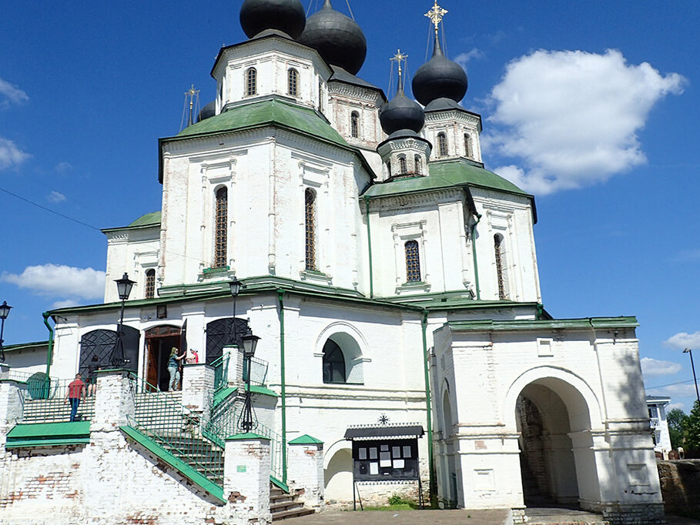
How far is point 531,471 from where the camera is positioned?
893 inches

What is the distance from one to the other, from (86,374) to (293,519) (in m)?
10.2

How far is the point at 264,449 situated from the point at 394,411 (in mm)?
9517

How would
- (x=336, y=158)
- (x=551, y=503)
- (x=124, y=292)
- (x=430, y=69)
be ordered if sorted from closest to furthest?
(x=124, y=292)
(x=551, y=503)
(x=336, y=158)
(x=430, y=69)

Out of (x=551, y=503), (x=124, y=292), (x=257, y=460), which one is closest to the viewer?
(x=257, y=460)

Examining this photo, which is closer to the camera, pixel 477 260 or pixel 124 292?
pixel 124 292

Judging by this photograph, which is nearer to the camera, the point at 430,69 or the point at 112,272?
the point at 112,272

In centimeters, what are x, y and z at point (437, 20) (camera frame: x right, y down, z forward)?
(498, -1387, 3863)

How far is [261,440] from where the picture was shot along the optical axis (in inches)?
514

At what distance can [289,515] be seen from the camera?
14425 millimetres

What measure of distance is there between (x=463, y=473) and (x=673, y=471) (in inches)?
306

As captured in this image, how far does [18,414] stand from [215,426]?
172 inches

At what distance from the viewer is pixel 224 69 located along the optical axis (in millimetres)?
27911

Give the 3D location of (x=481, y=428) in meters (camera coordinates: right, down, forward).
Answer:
(3.32, 4.18, 17.24)

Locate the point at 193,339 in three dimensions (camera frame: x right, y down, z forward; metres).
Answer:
(-4.78, 2.33, 20.78)

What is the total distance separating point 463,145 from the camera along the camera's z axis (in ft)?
117

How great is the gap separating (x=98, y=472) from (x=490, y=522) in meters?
7.76

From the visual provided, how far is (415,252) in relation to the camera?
27.4 m

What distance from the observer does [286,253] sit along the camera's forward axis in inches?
898

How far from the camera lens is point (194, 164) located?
79.9 feet

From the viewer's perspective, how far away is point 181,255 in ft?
77.3

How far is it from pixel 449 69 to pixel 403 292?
52.0 ft
